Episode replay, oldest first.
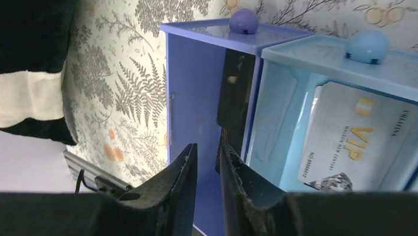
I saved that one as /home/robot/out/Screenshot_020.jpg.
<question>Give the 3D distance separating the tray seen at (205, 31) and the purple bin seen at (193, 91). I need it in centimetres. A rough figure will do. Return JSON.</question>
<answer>{"value_cm": 6}</answer>
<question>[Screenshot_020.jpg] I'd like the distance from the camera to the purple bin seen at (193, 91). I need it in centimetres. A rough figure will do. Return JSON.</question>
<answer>{"value_cm": 21}</answer>
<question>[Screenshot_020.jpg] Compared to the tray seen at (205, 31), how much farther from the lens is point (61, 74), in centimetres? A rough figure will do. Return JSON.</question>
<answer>{"value_cm": 24}</answer>
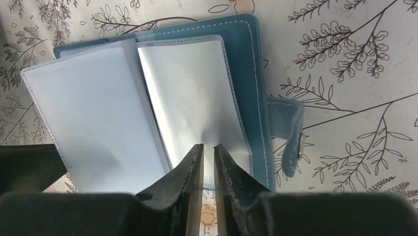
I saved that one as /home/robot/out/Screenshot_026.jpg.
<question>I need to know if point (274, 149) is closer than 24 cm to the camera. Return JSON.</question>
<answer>{"value": true}</answer>
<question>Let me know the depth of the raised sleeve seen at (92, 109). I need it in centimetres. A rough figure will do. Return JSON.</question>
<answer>{"value_cm": 15}</answer>
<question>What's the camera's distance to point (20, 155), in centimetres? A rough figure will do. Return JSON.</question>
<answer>{"value_cm": 16}</answer>
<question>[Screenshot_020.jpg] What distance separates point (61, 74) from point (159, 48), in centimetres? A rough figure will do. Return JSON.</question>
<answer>{"value_cm": 20}</answer>
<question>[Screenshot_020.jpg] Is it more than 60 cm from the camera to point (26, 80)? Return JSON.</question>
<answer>{"value": false}</answer>
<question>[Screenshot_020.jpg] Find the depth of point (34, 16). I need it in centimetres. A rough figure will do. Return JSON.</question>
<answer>{"value_cm": 29}</answer>
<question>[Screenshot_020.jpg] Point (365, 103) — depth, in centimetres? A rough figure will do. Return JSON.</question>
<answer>{"value_cm": 16}</answer>
